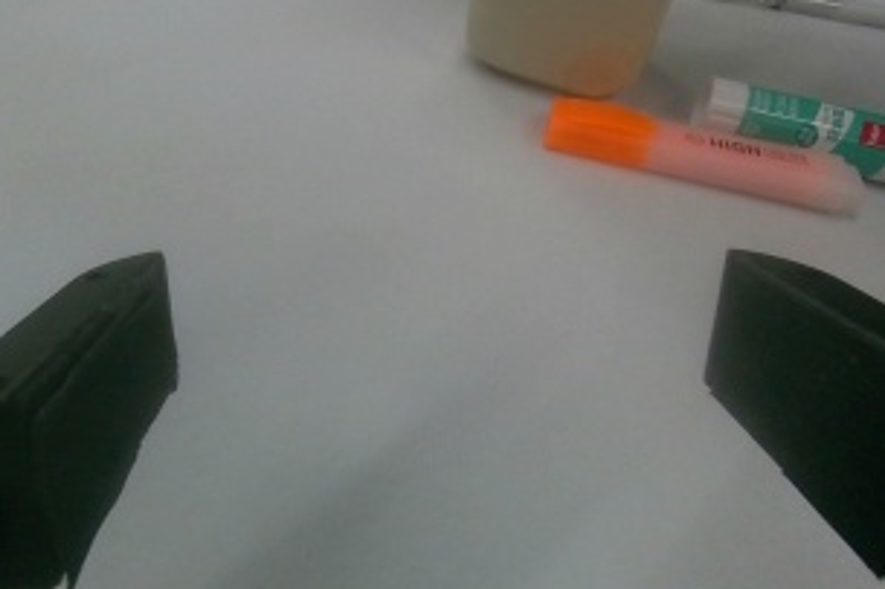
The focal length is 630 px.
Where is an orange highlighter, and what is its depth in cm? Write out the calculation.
Pixel: (599, 132)
Endpoints: (549, 119), (863, 190)
Apparent span = sqrt((863 - 549)^2 + (190 - 119)^2) = 322 px
Actual span: about 12.0 cm
Depth = focal length * actual span / apparent span = 630 * 12.0 / 322 = 23.5 cm
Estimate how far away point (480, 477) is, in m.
0.155
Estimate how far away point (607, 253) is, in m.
0.216
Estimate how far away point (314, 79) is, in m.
0.279
